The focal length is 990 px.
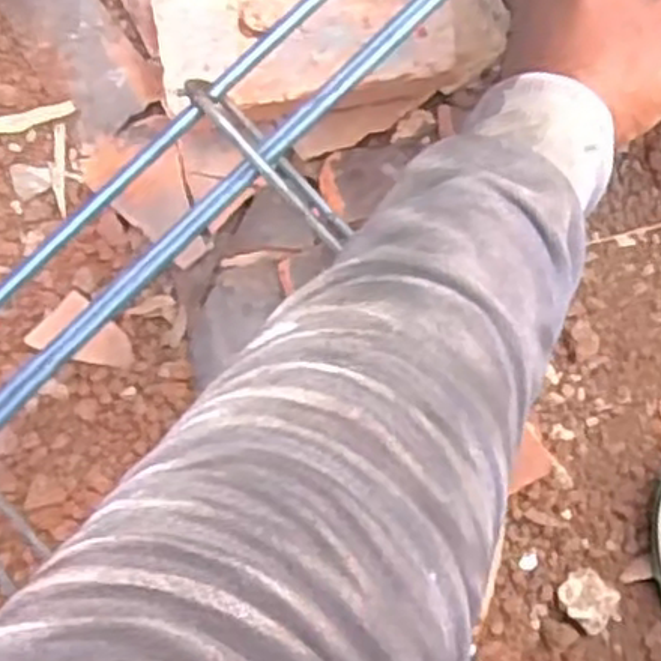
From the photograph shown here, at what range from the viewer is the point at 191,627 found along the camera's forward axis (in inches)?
9.06

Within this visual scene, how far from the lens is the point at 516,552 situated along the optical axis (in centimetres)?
60.6

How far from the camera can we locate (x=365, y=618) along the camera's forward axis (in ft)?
0.835

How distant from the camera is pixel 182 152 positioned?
58.4 cm

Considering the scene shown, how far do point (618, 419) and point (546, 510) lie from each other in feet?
0.230

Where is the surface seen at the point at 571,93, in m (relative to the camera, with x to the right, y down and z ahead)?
(0.096, -0.094, 0.386)

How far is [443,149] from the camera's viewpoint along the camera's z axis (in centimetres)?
36.9

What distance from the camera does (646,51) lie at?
1.319 feet

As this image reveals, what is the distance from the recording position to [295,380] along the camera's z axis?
0.288 m

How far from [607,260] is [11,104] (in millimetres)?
370

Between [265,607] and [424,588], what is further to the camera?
[424,588]

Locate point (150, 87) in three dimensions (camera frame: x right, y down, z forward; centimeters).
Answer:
(-10.7, -14.4, 58.2)

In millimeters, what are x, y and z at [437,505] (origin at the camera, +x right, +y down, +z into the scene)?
(30, 49, 280)

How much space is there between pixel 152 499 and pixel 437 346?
100mm

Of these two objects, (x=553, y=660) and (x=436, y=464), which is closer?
(x=436, y=464)

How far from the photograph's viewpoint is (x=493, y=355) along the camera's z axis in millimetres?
317

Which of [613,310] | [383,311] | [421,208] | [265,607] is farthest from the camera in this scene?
[613,310]

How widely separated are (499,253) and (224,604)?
15.9 centimetres

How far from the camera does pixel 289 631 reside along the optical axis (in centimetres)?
23.9

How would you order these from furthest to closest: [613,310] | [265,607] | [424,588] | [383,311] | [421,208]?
[613,310]
[421,208]
[383,311]
[424,588]
[265,607]

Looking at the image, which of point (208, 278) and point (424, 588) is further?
point (208, 278)

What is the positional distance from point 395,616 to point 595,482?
372mm

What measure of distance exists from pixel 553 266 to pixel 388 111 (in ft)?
0.848
